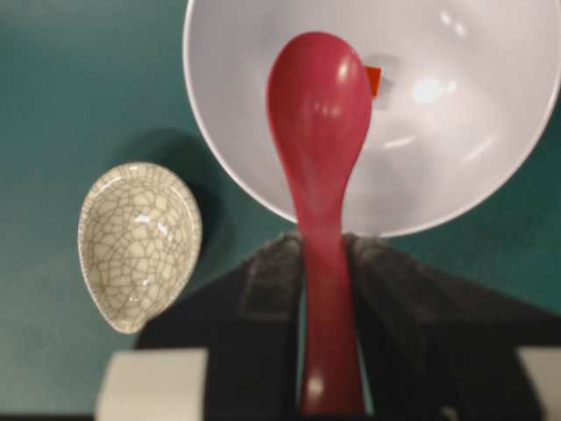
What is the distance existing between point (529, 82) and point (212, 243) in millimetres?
174

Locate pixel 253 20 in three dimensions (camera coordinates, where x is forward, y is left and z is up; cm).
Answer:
(26.4, 1.1, 9.2)

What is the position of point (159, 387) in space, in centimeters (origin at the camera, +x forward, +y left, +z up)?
(7.0, 1.4, -2.1)

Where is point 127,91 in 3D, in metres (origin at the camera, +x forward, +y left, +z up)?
(0.305, 0.080, 0.068)

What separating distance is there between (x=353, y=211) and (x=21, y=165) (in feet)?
0.607

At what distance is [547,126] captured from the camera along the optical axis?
0.297m

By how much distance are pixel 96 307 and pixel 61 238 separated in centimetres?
4.3

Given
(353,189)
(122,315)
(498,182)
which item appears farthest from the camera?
(122,315)

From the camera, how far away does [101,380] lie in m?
0.327

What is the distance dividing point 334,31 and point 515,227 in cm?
14.1

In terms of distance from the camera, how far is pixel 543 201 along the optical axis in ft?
0.990

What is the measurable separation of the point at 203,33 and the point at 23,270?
17.5cm

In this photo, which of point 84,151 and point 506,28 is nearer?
point 506,28

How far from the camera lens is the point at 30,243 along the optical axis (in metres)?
0.318

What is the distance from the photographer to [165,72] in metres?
0.303

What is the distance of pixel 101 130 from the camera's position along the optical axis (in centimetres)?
30.8

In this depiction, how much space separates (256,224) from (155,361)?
23.6cm

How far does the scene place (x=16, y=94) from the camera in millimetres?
308

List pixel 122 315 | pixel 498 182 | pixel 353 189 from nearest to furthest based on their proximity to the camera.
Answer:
pixel 498 182 < pixel 353 189 < pixel 122 315

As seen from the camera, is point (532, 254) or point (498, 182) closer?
point (498, 182)

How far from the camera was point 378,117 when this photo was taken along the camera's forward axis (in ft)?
0.948

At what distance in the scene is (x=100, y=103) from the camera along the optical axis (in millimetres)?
306

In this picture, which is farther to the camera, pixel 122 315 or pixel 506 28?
pixel 122 315
